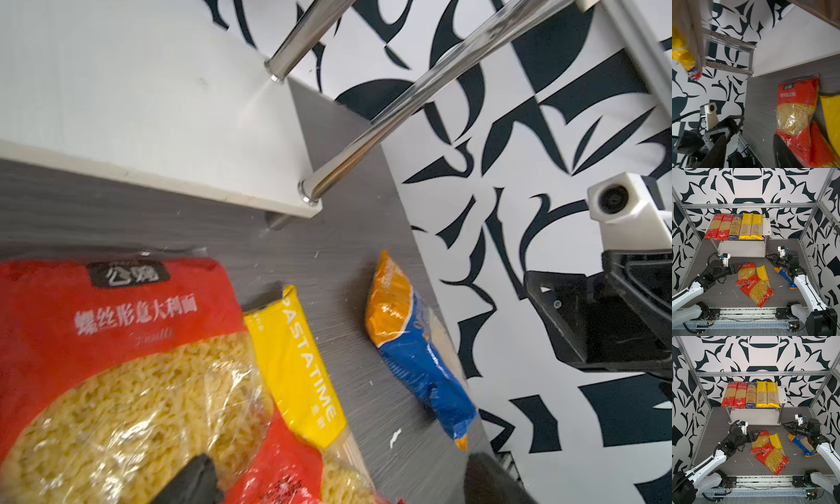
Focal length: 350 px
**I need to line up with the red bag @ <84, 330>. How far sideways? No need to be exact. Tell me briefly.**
148 mm to the left, roughly.

